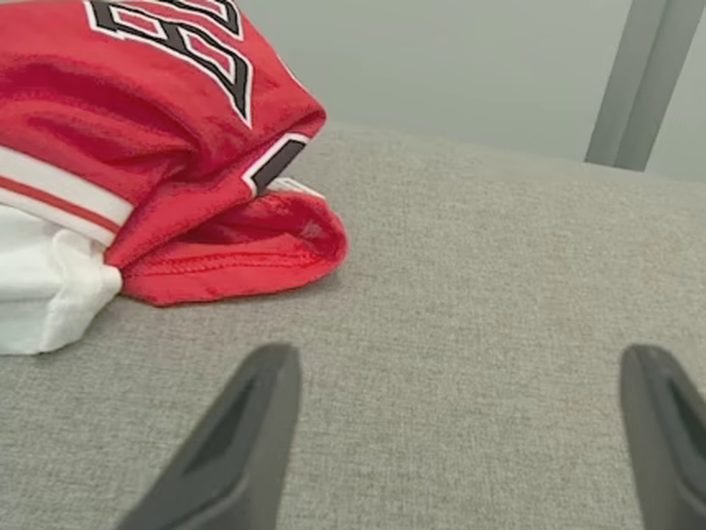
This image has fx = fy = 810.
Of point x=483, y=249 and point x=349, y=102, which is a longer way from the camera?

Point x=349, y=102.

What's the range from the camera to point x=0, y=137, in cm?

Around 26.2 centimetres.

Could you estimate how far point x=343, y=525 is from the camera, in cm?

Around 22.0 centimetres.

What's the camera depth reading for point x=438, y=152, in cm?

Around 45.6 centimetres.

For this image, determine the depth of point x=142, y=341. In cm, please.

Around 27.3 centimetres.

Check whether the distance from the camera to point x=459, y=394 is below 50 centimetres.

Yes.

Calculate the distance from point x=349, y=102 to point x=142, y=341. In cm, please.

Around 54.7 centimetres.

